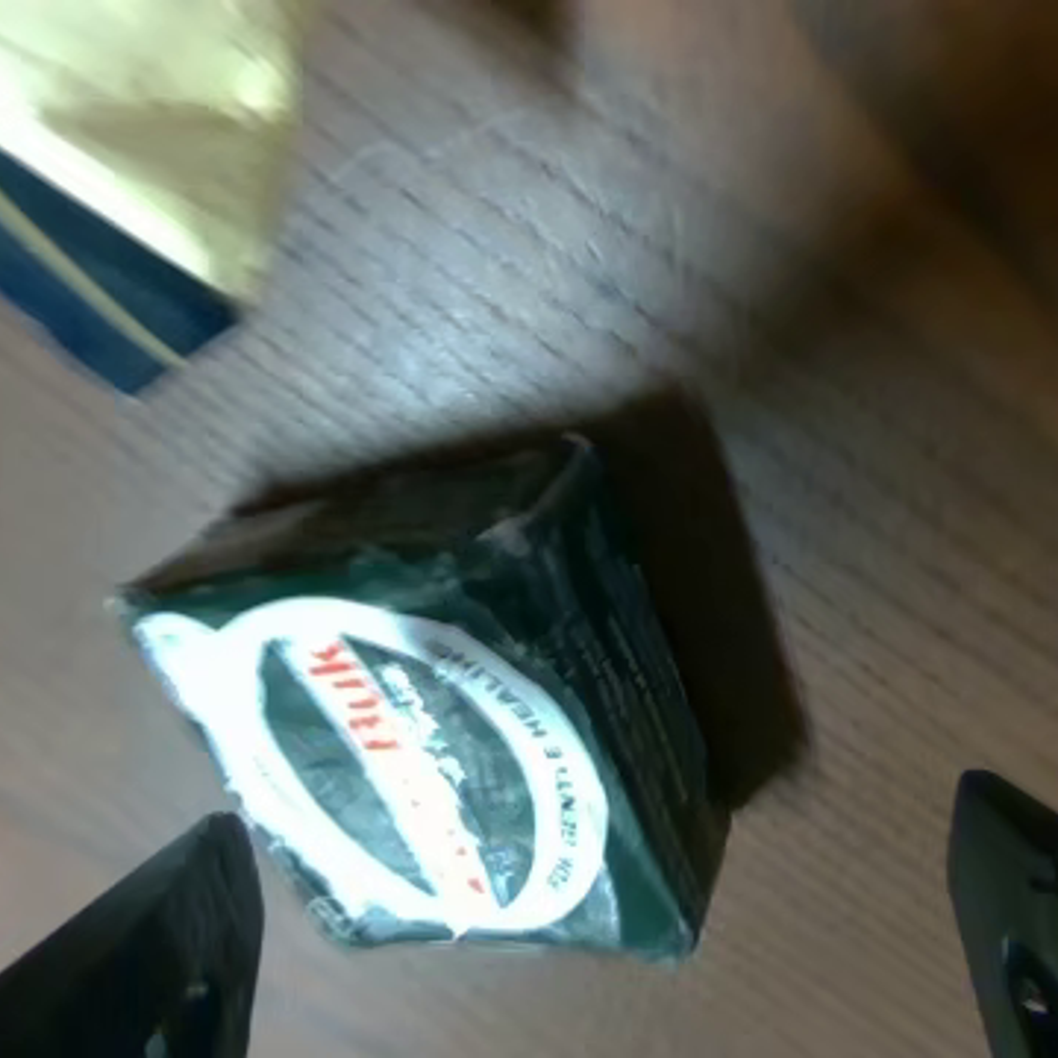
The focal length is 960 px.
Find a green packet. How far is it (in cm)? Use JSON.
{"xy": [398, 633], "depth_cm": 10.5}
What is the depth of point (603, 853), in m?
0.113
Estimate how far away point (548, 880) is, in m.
0.117
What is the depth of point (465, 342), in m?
0.114
